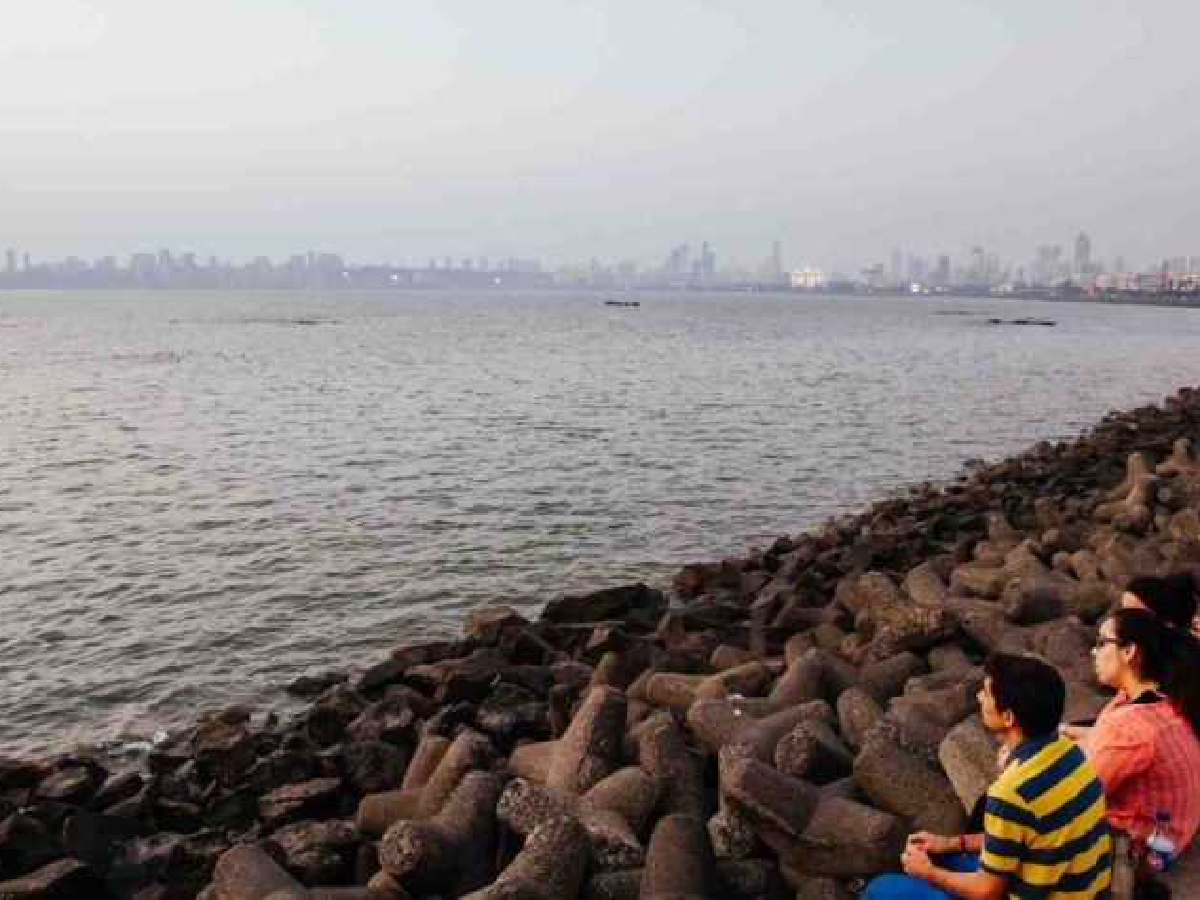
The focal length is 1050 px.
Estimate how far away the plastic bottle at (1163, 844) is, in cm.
468.0
